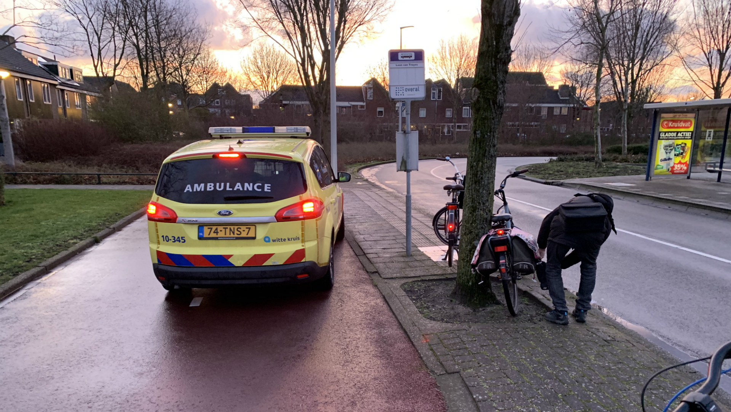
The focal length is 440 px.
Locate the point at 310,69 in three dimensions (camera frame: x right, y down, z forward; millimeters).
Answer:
(-2623, -6480, 21031)

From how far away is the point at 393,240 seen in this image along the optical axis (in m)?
7.61

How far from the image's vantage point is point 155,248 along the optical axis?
4484mm

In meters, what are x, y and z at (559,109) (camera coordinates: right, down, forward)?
(29.08, -14.47, 66.25)

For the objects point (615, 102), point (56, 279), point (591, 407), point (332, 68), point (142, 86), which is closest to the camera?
point (591, 407)

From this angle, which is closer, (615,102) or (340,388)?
(340,388)

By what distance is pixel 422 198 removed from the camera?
43.4 ft

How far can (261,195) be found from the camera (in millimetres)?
4449

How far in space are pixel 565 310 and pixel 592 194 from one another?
1134 mm

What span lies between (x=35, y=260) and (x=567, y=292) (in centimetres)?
712

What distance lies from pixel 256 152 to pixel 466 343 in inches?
108

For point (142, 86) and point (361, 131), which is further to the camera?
point (361, 131)

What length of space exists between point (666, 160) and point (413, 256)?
14415mm

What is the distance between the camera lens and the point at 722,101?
13961 mm

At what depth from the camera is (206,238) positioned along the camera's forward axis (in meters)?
4.38

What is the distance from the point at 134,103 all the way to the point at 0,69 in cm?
857

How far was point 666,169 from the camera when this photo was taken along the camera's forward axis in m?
16.3

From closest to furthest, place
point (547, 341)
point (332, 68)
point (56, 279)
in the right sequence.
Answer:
point (547, 341) < point (56, 279) < point (332, 68)

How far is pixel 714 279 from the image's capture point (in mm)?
5844

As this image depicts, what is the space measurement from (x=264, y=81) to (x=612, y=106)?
41125 millimetres

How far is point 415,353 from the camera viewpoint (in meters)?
3.75

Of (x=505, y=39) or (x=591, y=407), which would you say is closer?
(x=591, y=407)

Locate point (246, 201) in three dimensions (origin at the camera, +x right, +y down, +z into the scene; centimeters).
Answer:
(-119, -5, 441)
